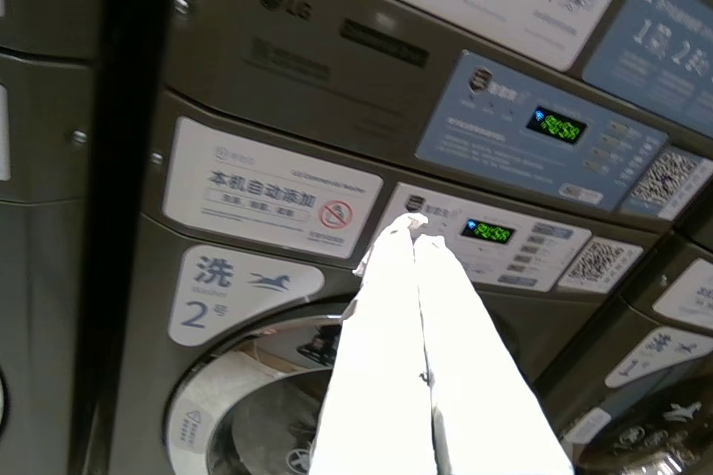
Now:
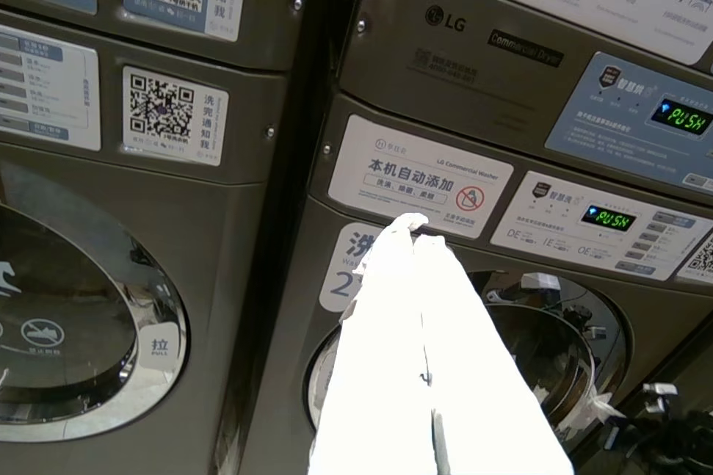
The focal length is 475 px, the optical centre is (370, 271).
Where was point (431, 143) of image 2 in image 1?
[284, 152]
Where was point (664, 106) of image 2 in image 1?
[538, 113]
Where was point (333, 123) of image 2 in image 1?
[160, 127]
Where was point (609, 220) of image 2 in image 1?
[490, 234]
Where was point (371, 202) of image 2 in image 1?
[218, 221]
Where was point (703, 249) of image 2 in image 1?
[581, 259]
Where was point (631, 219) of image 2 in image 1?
[510, 231]
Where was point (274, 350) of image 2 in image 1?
[125, 391]
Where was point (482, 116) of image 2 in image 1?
[341, 121]
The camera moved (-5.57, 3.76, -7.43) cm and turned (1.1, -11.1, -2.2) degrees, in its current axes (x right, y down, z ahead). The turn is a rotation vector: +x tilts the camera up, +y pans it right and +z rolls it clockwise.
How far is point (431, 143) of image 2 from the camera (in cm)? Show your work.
Match in image 1: (284, 152)
Lens distortion: small
Corrected for the turn = (284, 152) rotated by (-1.1, 11.1, 2.2) degrees = (381, 162)
Disparity in x = 381 − 431 = -50 px
Pixels from centre = 381 − 370 = 11 px
Depth = (focal length × move right − pixels from centre × move ahead) ÷ disparity = (475 × (-5.57) − 11 × (-7.43)) ÷ (-50) = (-2645.75 − (-81.73)) ÷ (-50) = -2564.02 ÷ (-50) = 51.3 cm
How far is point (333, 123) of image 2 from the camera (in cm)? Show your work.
Match in image 1: (160, 127)
Lens distortion: small
Corrected for the turn = (160, 127) rotated by (-1.1, 11.1, 2.2) degrees = (268, 140)
Disparity in x = 268 − 333 = -65 px
Pixels from centre = 268 − 370 = -102 px
Depth = (focal length × move right − pixels from centre × move ahead) ÷ disparity = (475 × (-5.57) − (-102) × (-7.43)) ÷ (-65) = (-2645.75 − 757.86) ÷ (-65) = -3403.61 ÷ (-65) = 52.4 cm
